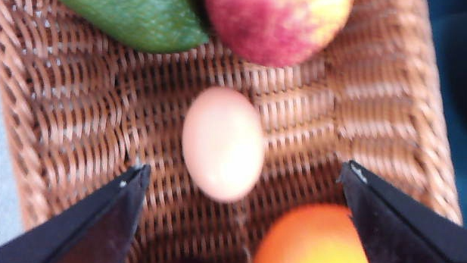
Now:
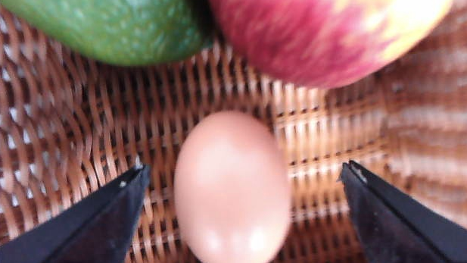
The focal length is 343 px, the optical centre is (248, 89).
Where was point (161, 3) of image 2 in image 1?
[177, 8]
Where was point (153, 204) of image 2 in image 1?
[165, 162]
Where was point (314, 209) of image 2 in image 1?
[284, 166]
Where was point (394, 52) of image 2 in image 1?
[321, 35]
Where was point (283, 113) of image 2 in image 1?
[260, 93]
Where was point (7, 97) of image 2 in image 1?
[69, 74]
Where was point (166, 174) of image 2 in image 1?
[175, 140]
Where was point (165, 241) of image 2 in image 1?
[174, 191]
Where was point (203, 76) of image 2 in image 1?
[202, 67]
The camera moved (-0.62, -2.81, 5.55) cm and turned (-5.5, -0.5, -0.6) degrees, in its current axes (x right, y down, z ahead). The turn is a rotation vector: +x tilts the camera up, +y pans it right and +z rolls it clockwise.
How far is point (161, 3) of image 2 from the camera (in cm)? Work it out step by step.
Match in image 1: (177, 8)
Lens distortion: small
With the camera's turn undone = (177, 8) rotated by (5.5, 0.5, 0.6) degrees = (179, -28)
Disparity in y = -28 - 3 = -31 px
Pixels from centre = -28 - 89 = -117 px
Depth = (focal length * move down - pixels from centre * move ahead) / disparity = (343 * (-2.81) - (-117) * 5.55) / (-31) = (-963.83 - (-649.35)) / (-31) = -314.48 / (-31) = 10.1 cm
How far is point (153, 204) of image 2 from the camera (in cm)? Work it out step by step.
Match in image 1: (165, 162)
Lens distortion: small
With the camera's turn undone = (165, 162) rotated by (5.5, 0.5, 0.6) degrees = (169, 127)
Disparity in y = 127 - 204 = -77 px
Pixels from centre = 127 - 89 = 38 px
Depth = (focal length * move down - pixels from centre * move ahead) / disparity = (343 * (-2.81) - 38 * 5.55) / (-77) = (-963.83 - 210.9) / (-77) = -1174.73 / (-77) = 15.3 cm
